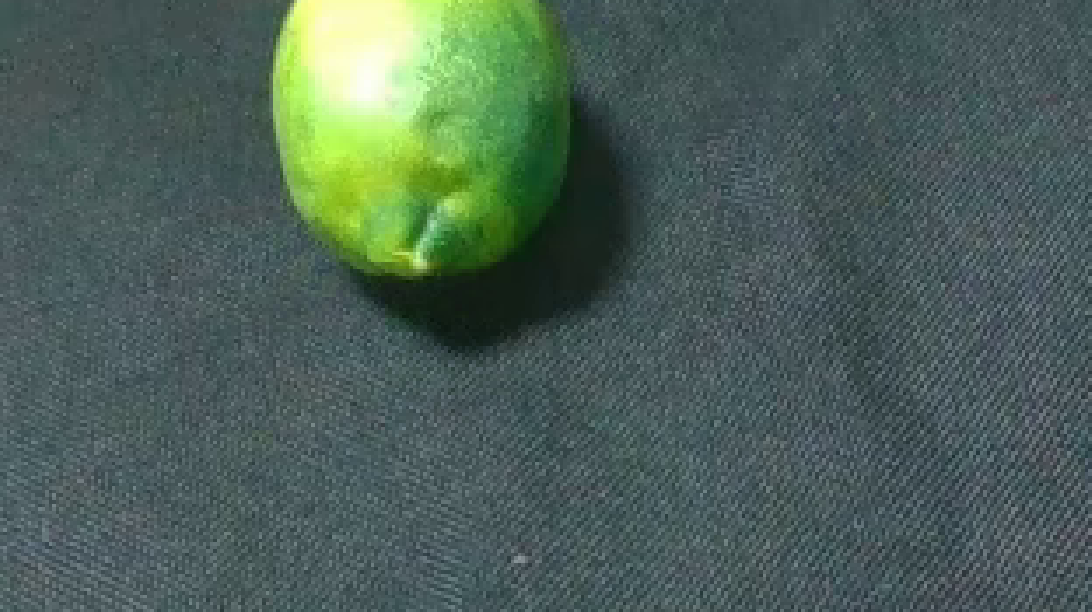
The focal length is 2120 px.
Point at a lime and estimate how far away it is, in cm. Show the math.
Position in the image: (418, 54)
Opposite edges: (274, 101), (568, 101)
Apparent size = 568 − 274 = 294 px
Physical size ≈ 6.1 cm
Depth = focal length × physical size ÷ apparent size = 2120 × 6.1 ÷ 294 = 44.0 cm
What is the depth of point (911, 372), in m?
0.447
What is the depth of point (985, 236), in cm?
46.5
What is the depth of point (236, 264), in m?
0.479
